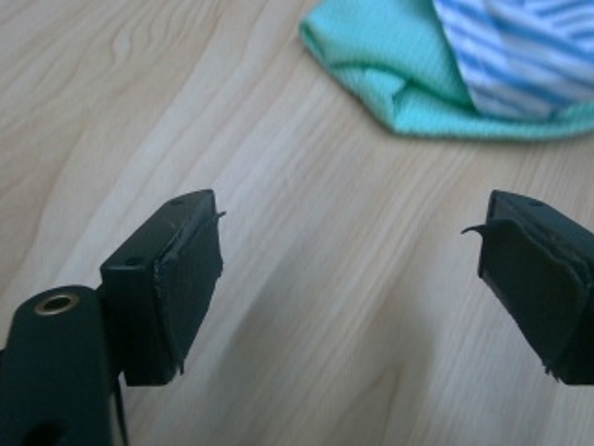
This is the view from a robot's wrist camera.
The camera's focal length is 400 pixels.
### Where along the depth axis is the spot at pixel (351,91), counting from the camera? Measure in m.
That's 0.163m.

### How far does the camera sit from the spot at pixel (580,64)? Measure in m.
Looks like 0.135m.

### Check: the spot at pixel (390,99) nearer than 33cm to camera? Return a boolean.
True

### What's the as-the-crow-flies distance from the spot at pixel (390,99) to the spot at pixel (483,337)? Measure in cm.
I'd say 8.9cm.

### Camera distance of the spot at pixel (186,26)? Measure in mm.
Approximately 180mm.

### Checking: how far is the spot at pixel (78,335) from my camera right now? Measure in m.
0.064m from the camera.

